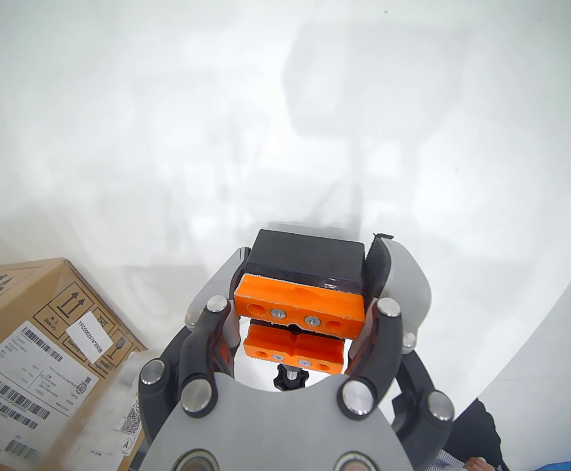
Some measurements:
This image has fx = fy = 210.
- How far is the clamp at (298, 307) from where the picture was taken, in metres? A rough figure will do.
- Around 0.09 metres.
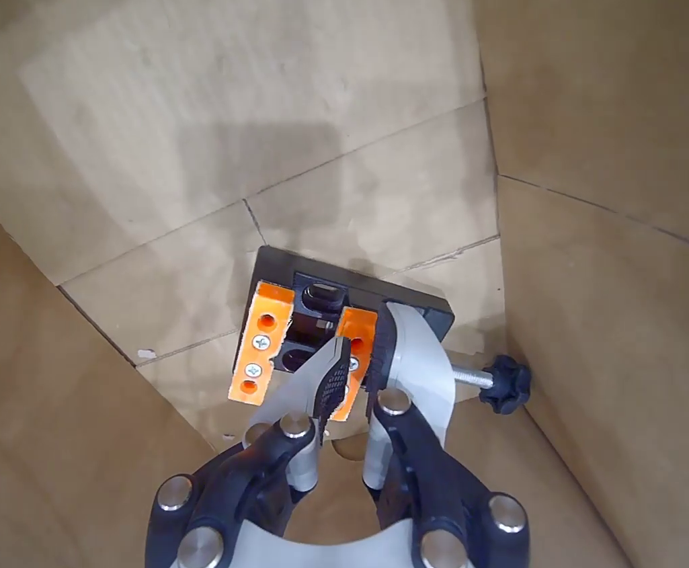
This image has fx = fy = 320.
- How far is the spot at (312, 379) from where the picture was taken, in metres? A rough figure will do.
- Around 0.10 metres.
